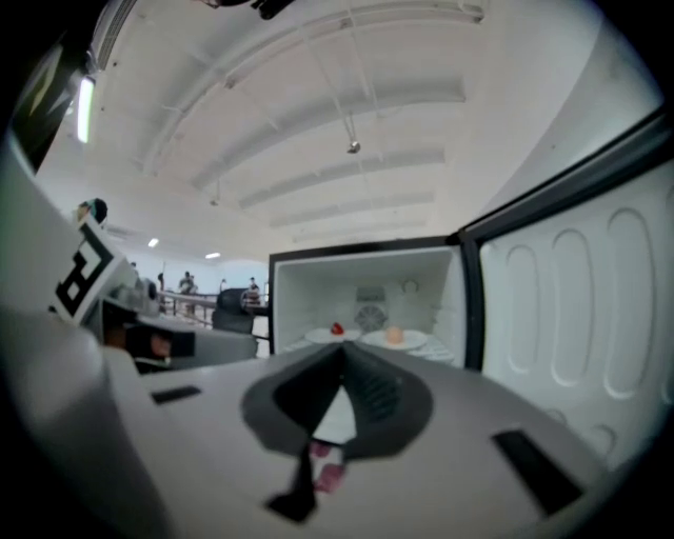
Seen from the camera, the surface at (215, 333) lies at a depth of 9.6 cm.
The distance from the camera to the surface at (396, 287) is 44.8 cm.
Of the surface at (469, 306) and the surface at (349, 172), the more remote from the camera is the surface at (349, 172).
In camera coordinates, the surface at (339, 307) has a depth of 49.2 cm.
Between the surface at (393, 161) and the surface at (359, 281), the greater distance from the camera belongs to the surface at (393, 161).
